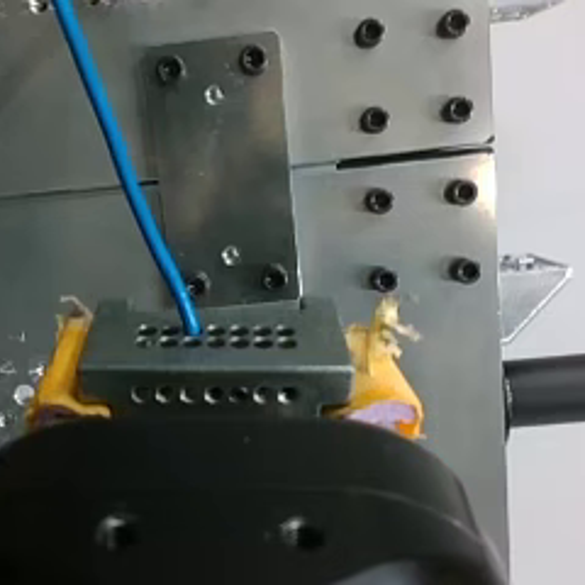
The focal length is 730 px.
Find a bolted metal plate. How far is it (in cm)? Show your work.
Position in the image: (215, 115)
Edges: (210, 40), (234, 302)
Size in the image = sqrt((234 - 210)**2 + (302 - 40)**2) = 263 px
True size ~ 9.8 cm
Depth = focal length * true size / size in the image = 730 * 9.8 / 263 = 27.2 cm
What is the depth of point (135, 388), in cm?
11.9
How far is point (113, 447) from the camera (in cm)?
8.4
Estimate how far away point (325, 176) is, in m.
0.278
